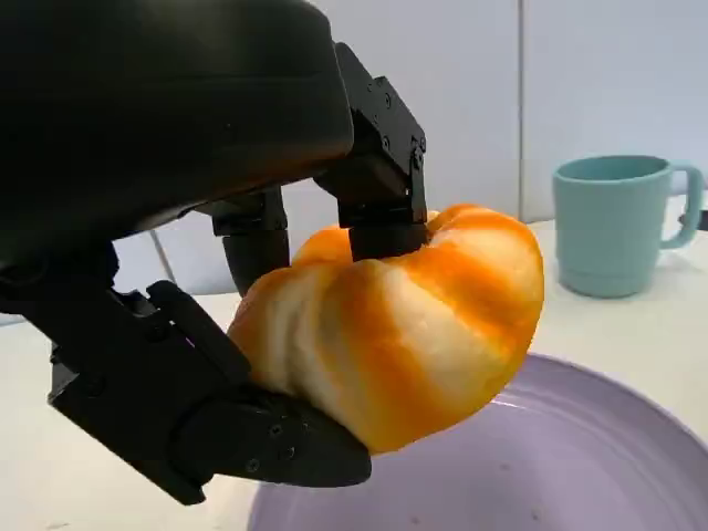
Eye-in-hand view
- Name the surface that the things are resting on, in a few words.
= A pale, off-white tabletop.
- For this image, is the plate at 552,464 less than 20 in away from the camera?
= Yes.
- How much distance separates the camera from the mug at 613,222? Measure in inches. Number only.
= 12.6
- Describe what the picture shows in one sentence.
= A black robotic gripper holds a rounded orange and cream bread-like item above a purple plate, with a light teal mug in the background.
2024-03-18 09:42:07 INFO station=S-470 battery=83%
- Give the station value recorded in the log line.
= The station recorded in the log line is S-470.
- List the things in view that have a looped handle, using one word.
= Mug
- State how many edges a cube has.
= A cube has 12 edges.
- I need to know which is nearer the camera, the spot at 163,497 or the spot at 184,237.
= spot at 163,497
